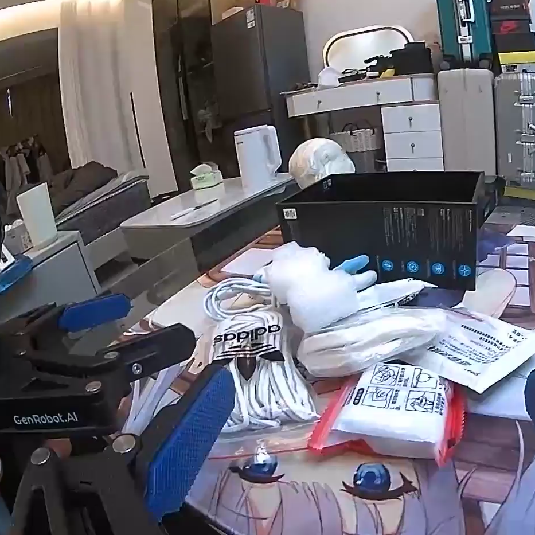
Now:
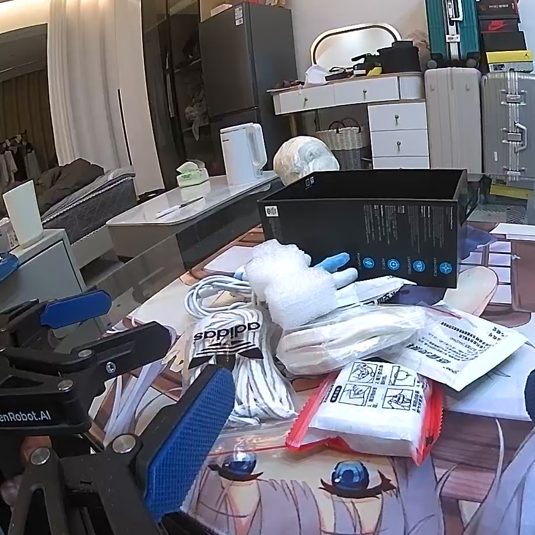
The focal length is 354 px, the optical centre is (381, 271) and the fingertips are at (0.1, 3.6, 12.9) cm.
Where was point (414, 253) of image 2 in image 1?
[434, 256]
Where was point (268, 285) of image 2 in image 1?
[289, 288]
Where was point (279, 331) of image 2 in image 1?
[300, 333]
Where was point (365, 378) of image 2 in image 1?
[387, 380]
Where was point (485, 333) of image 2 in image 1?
[505, 335]
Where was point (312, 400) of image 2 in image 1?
[334, 402]
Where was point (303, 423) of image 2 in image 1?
[325, 425]
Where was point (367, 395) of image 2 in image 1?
[390, 397]
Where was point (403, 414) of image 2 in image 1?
[425, 416]
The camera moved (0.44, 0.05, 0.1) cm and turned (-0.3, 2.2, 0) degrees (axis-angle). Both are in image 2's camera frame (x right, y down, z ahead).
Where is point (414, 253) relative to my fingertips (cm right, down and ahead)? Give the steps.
Same point in image 1: (434, 256)
Lens distortion: small
Without the rotation = (434, 256) rotated by (0.3, -2.2, 0) degrees = (420, 254)
Shift in x = 420 − 414 = 6 px, too small to triangulate
Depth by eye ≈ 27.5 cm
Right of the camera = (x − centre x) × depth / focal length = (414 − 381) × 27.5 / 354 = 2.6 cm
Down from the camera = (y − centre y) × depth / focal length = (253 − 271) × 27.5 / 354 = -1.4 cm
Offset = (right, down, depth) − fingertips = (2.6, -1.4, 27.5) − (0.1, 3.6, 12.9) = (2.5, -5.0, 14.6) cm
If I closed now, would that point be between the fingertips? no
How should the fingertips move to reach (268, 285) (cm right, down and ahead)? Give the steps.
Same point in image 1: (289, 288)
Lens distortion: small
Without the rotation = (289, 288) rotated by (0.3, -2.2, 0) degrees = (274, 286)
Shift in x = 274 − 268 = 6 px, too small to triangulate
Depth by eye ≈ 20.7 cm
Right of the camera ≈ -6.9 cm
Down from the camera ≈ 0.9 cm
Offset = (right, down, depth) − fingertips = (-6.9, 0.9, 20.7) − (0.1, 3.6, 12.9) = (-7.0, -2.7, 7.8) cm
If I closed now, would that point be between the fingertips? no
